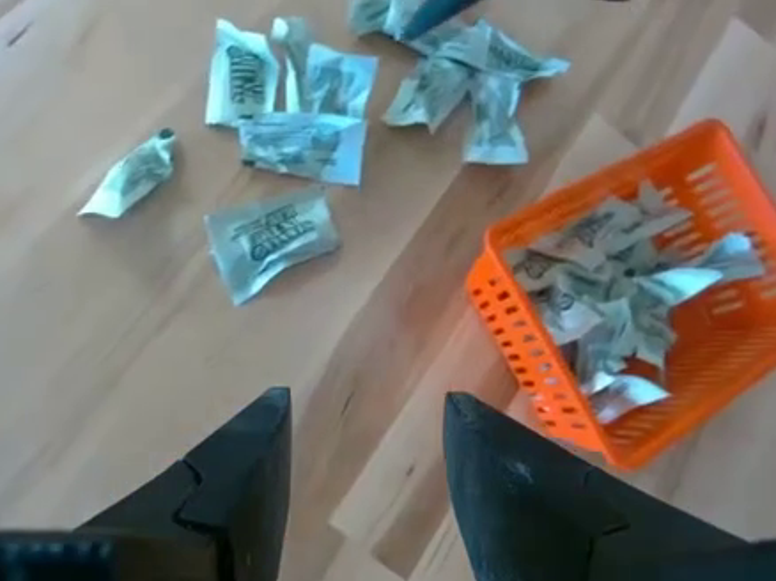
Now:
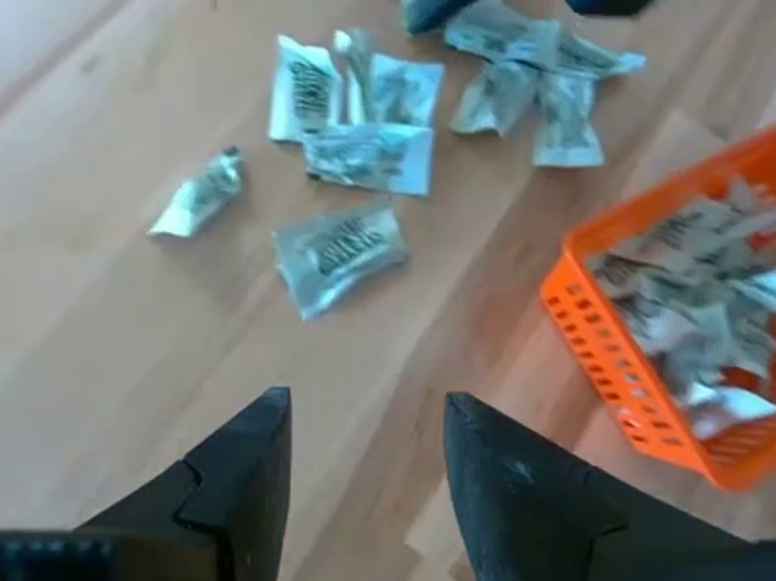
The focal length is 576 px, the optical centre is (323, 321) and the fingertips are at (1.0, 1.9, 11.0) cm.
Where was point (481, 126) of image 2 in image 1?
[412, 120]
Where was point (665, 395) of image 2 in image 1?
[573, 383]
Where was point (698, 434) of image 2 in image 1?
[602, 419]
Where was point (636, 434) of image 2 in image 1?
[548, 419]
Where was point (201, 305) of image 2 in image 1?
[129, 288]
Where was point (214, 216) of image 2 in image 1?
[145, 198]
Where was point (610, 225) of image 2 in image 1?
[530, 221]
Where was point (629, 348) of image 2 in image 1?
[544, 338]
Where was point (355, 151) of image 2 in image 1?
[290, 139]
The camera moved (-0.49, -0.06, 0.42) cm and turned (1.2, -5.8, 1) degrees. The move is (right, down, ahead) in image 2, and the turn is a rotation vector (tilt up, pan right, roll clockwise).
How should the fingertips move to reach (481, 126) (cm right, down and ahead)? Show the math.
Same point in image 1: (412, 120)
Lens distortion: small, but the point shifts too little to triangulate reliably
Depth by eye ≈ 29.0 cm
Right of the camera = (x − centre x) × depth / focal length = (481 − 323) × 29.0 / 576 = 8.0 cm
Down from the camera = (y − centre y) × depth / focal length = (126 − 321) × 29.0 / 576 = -9.8 cm
From the fingertips = (right, down, depth) − fingertips = (8.0, -9.8, 29.0) − (1.0, 1.9, 11.0) = (7.0, -11.7, 18.0) cm
Between the fingers? no
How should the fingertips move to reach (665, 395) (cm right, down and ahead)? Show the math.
Same point in image 1: (573, 383)
Lens distortion: small, but the point shifts too little to triangulate reliably
Depth by eye ≈ 21.1 cm
Right of the camera ≈ 12.7 cm
Down from the camera ≈ 2.7 cm
From the fingertips = (right, down, depth) − fingertips = (12.7, 2.7, 21.1) − (1.0, 1.9, 11.0) = (11.7, 0.8, 10.1) cm
Between the fingers? no
